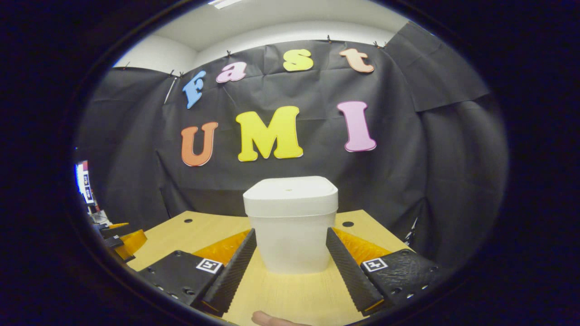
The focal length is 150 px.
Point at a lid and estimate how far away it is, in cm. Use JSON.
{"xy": [281, 197], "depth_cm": 26.8}
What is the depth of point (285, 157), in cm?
73.1
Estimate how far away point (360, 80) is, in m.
0.63
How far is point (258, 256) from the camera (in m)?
0.41
